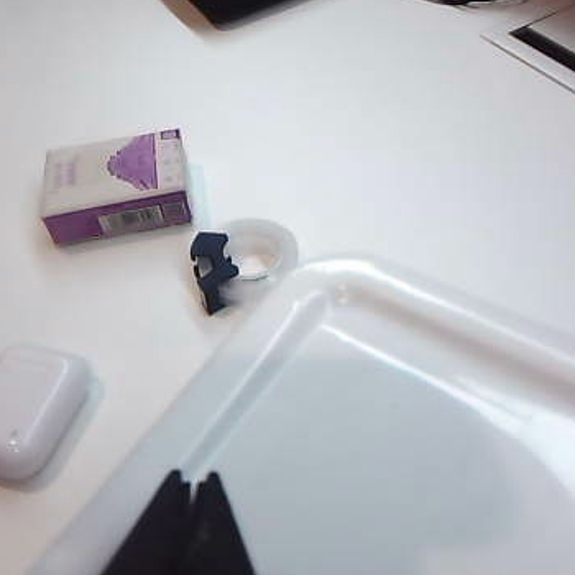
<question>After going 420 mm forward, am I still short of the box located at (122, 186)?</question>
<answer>no</answer>
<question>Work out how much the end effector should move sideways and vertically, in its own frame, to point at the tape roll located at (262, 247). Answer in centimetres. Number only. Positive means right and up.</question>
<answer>0.2, -12.0</answer>
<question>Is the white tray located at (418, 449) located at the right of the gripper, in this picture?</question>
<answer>yes</answer>
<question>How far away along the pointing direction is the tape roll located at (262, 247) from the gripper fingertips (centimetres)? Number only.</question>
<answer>23.5</answer>
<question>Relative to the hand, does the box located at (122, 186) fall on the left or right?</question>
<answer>left</answer>
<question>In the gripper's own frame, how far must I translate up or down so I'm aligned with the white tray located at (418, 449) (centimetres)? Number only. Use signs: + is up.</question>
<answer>-14.4</answer>
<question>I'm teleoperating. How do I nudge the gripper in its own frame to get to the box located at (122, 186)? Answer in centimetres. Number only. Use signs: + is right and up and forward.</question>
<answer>-6.9, -10.3, 26.3</answer>
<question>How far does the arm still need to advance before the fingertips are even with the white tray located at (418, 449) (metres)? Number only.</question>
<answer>0.135</answer>
